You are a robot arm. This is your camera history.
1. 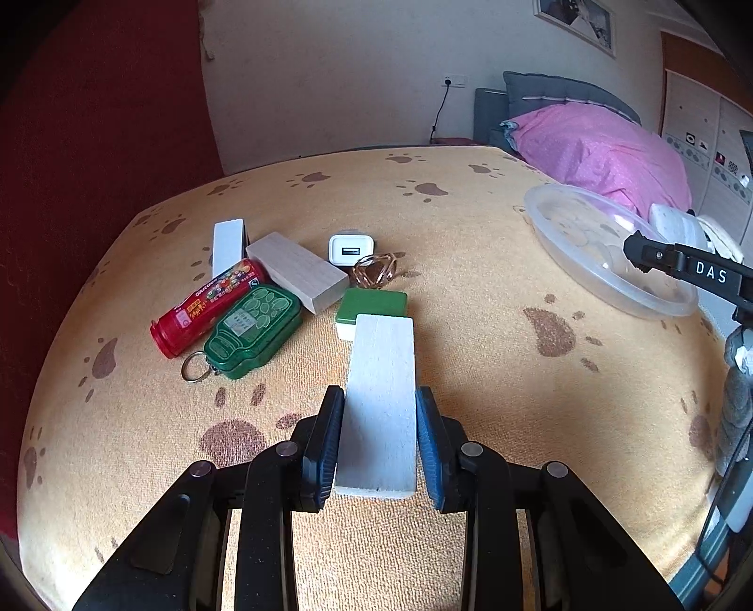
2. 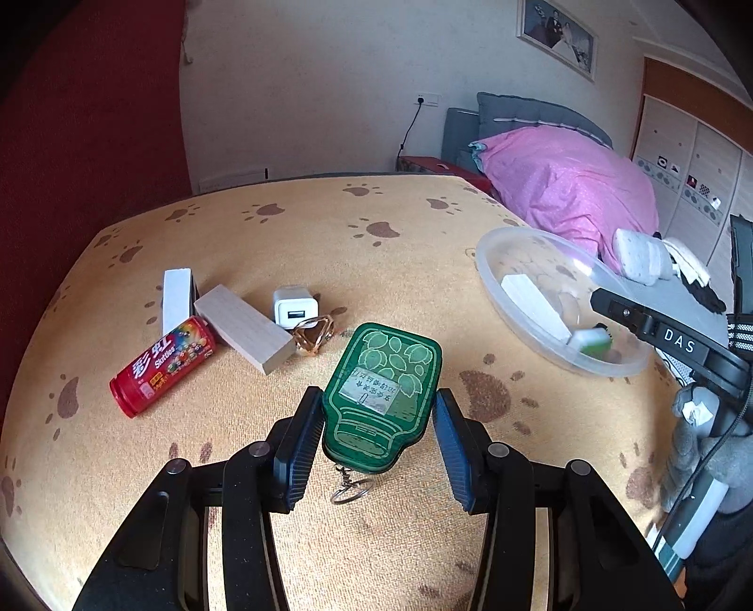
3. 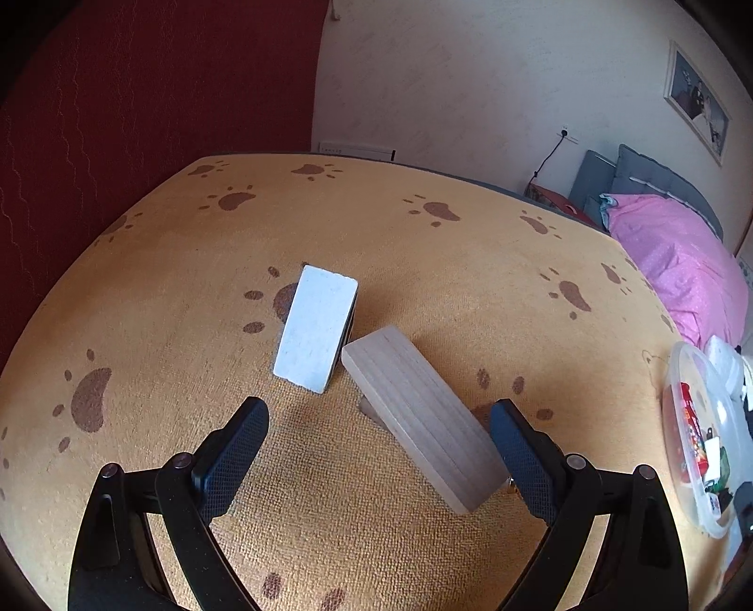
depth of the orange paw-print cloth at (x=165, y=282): 170 mm
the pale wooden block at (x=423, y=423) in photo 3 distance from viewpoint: 109 mm
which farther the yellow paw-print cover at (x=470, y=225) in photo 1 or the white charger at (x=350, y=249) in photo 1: the yellow paw-print cover
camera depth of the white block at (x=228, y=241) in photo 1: 212 mm
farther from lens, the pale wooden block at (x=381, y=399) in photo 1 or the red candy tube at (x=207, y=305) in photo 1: the red candy tube
